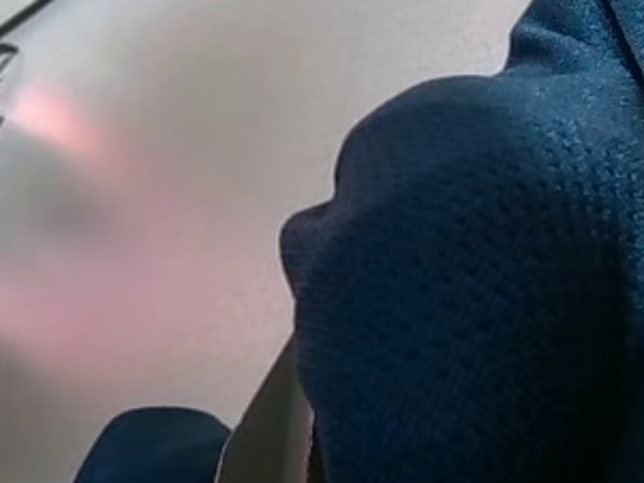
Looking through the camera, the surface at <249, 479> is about 7.8 centimeters away.
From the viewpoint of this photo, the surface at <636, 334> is 7.1 centimeters away.
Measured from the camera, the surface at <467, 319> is 6.8 centimeters away.
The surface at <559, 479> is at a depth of 7.0 centimeters.
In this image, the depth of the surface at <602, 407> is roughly 7.1 centimeters.
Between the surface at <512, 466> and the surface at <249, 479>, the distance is 2.4 centimeters.
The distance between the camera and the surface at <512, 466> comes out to 6.8 centimeters.
